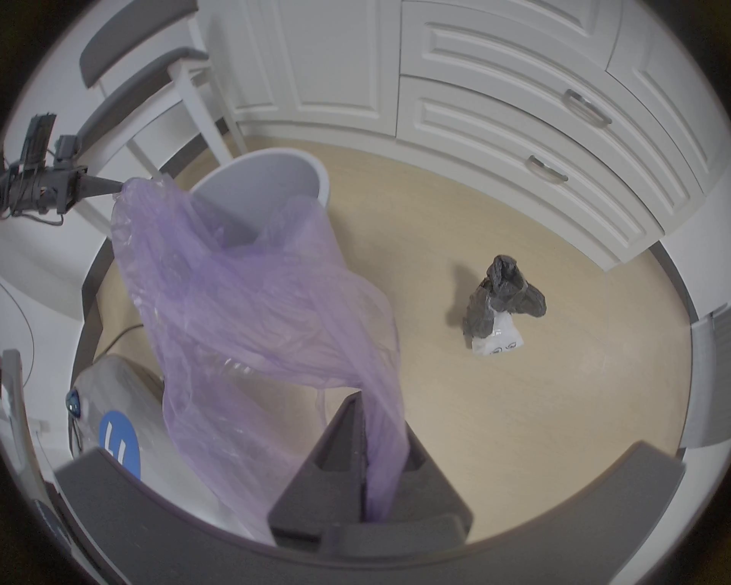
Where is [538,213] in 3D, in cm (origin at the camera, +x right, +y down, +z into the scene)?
(49.4, -22.7, 42.6)

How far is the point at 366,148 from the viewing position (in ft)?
1.822

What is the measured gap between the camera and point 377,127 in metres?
0.462

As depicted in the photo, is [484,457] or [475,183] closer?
[484,457]

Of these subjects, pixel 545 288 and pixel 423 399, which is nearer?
pixel 423 399

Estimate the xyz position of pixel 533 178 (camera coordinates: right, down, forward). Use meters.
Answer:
(0.420, -0.285, 0.355)

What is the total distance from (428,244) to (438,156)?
0.279 m

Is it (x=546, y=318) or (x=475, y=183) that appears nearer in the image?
(x=546, y=318)

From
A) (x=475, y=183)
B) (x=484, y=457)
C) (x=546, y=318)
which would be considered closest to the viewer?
(x=484, y=457)

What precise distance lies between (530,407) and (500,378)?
0.349 feet

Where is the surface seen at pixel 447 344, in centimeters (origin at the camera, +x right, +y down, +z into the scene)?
(15.6, 9.8, 35.2)

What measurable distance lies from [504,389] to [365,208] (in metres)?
0.511

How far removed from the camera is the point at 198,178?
0.598m

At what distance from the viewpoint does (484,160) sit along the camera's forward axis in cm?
39.7

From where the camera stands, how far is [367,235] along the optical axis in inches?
17.57

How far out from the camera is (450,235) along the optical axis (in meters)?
0.440

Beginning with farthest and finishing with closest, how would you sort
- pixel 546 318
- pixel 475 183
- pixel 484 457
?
1. pixel 475 183
2. pixel 546 318
3. pixel 484 457

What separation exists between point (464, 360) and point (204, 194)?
1.690 ft

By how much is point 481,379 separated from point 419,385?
0.122m

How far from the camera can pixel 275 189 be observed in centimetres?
27.0

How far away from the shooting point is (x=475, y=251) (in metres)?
0.422

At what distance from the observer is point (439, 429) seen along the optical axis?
0.297 meters

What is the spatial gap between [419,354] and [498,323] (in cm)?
14.8
